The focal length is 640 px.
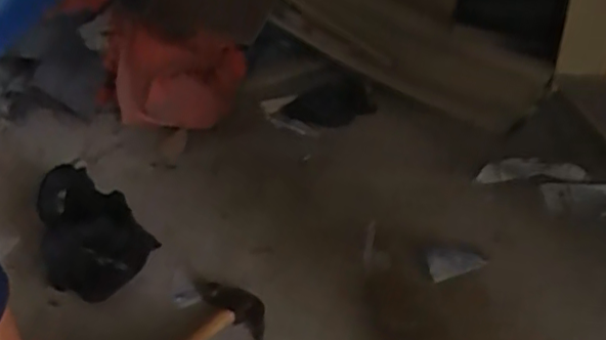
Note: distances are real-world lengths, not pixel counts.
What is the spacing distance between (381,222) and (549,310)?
0.31 meters

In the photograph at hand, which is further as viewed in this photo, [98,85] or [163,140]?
[98,85]

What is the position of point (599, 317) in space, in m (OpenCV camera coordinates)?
(0.492, 0.246, 1.060)

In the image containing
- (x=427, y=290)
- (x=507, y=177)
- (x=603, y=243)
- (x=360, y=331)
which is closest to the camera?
(x=360, y=331)

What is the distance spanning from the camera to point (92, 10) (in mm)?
1646

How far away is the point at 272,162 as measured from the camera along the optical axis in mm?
1369

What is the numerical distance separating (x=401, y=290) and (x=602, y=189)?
0.49 metres

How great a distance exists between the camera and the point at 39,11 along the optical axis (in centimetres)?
163.5

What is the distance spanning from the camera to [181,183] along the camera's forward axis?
1.32 meters

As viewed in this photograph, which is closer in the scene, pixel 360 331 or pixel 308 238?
pixel 360 331

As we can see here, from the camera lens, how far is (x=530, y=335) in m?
0.91

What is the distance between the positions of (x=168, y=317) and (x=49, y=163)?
66.7 cm

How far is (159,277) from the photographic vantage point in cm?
104.5

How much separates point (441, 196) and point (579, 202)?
0.836 feet

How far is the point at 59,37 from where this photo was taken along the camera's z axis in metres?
1.60

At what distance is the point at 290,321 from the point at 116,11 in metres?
1.03

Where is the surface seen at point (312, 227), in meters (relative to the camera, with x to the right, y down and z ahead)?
(0.018, 0.108, 1.195)

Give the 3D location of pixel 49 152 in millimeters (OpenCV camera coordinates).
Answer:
(-572, -40, 1442)

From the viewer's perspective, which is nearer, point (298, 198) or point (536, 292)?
point (536, 292)

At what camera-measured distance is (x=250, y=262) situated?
1090mm

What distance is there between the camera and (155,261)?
1.09m

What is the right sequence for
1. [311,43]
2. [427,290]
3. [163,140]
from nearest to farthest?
[427,290]
[163,140]
[311,43]

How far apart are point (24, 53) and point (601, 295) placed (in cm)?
138.1
